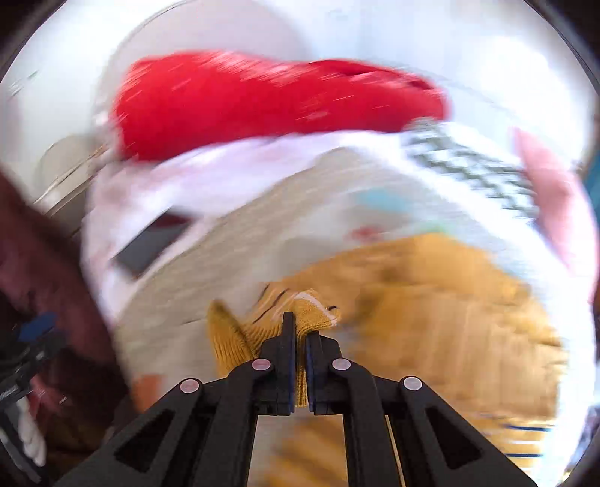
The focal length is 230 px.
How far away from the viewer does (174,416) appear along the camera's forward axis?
0.159 ft

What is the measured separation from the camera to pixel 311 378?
7.4 centimetres

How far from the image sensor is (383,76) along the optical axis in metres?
0.747

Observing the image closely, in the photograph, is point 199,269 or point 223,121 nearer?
point 199,269

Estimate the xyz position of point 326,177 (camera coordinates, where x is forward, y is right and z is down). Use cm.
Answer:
(42.8, 6.0, -15.7)

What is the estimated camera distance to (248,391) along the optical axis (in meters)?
0.063

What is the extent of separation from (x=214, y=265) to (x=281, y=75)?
490 mm

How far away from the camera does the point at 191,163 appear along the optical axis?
0.490 meters

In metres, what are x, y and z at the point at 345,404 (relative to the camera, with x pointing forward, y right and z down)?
(0.063, 0.016, 0.047)

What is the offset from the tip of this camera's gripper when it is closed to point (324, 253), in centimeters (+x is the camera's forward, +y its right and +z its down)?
(18.6, 3.8, -4.3)

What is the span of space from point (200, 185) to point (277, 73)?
34.5 cm

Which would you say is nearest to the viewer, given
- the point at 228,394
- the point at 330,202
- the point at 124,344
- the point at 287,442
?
the point at 228,394

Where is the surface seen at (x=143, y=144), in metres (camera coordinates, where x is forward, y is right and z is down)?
(0.442, -0.391, -0.291)

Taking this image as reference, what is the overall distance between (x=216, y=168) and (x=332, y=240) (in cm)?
32.0

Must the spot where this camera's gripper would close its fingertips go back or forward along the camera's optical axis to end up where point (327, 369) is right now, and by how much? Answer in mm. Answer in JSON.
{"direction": "back", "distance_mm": 53}

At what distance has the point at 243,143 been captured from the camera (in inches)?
21.37

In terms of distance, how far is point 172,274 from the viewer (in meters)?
0.282

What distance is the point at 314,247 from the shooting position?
1.055 feet

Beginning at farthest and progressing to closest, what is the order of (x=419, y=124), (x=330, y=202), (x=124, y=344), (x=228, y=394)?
1. (x=419, y=124)
2. (x=330, y=202)
3. (x=124, y=344)
4. (x=228, y=394)

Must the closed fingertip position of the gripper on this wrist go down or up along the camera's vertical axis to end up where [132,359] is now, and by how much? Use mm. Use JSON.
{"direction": "down", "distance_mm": 87}

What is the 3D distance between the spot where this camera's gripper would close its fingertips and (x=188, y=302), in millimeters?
186

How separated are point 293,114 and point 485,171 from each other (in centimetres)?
50.7

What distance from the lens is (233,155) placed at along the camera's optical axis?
20.15 inches

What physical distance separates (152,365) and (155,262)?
5.93 inches

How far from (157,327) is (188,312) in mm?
45

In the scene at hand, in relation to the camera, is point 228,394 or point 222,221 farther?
point 222,221
